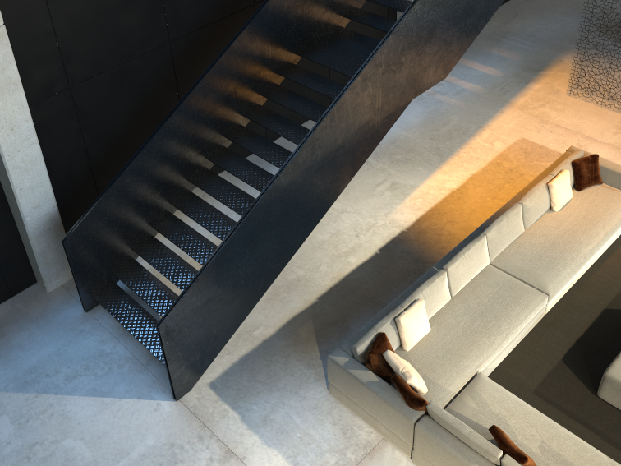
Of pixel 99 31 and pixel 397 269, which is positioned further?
pixel 397 269

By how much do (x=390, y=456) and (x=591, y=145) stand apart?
19.1 ft

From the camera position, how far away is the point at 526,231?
338 inches

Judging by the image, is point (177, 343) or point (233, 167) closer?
point (177, 343)

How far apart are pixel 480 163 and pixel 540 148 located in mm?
973

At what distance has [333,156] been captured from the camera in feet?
24.6

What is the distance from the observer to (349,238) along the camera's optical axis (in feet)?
30.0

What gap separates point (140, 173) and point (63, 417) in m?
2.65

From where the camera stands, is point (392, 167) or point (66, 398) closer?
point (66, 398)

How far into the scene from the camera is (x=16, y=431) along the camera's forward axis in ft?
23.7

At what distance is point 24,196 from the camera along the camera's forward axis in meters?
7.65

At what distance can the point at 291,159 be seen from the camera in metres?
7.03

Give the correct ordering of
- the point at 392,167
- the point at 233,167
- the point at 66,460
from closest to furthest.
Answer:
1. the point at 66,460
2. the point at 233,167
3. the point at 392,167

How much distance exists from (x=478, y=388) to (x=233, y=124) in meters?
4.10

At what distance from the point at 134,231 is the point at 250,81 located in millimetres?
2254

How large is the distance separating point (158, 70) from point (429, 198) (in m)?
3.91

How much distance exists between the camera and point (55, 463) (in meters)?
6.97

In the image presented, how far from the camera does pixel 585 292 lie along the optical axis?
8.35 meters

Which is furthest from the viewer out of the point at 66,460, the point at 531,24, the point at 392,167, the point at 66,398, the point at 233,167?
the point at 531,24

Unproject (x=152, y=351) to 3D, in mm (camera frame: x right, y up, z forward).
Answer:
(-1677, -1243, 7723)

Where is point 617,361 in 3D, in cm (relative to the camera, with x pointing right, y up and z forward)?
(290, -120, 717)

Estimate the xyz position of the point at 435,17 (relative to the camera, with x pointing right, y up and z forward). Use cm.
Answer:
(137, 234, 773)

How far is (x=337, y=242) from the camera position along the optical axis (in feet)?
29.9
